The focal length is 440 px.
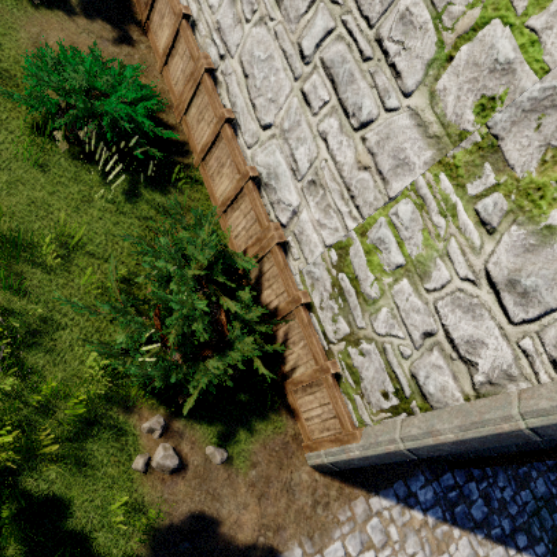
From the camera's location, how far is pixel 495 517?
7794mm

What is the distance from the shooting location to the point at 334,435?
5803mm

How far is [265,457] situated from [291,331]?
181 cm

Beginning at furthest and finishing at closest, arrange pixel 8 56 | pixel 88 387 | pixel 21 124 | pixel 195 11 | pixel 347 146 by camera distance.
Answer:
1. pixel 195 11
2. pixel 8 56
3. pixel 21 124
4. pixel 347 146
5. pixel 88 387

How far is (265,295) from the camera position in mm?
6653

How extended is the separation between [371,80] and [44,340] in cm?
470

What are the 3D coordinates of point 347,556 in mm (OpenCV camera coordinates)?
(970, 3910, 5832)

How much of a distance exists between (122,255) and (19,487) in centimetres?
324

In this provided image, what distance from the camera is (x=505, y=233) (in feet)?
13.9

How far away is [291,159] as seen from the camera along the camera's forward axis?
6227mm

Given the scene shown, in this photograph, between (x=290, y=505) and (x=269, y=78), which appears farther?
(x=269, y=78)

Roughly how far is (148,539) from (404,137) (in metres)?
5.18

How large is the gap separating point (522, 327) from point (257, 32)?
5051 mm

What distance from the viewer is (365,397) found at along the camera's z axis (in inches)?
219

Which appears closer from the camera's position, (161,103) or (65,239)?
(65,239)

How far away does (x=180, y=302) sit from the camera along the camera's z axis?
4918mm

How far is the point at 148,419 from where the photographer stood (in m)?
5.18

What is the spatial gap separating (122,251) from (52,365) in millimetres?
1934

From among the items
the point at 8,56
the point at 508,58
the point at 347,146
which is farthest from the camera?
the point at 8,56

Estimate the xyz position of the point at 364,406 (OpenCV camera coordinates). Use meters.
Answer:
(1.07, 1.66, 5.59)

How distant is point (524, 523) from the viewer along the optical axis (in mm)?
8139

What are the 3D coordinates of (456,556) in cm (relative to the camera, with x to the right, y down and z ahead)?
(284, 450, 690)

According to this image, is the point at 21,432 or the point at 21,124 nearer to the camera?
the point at 21,432
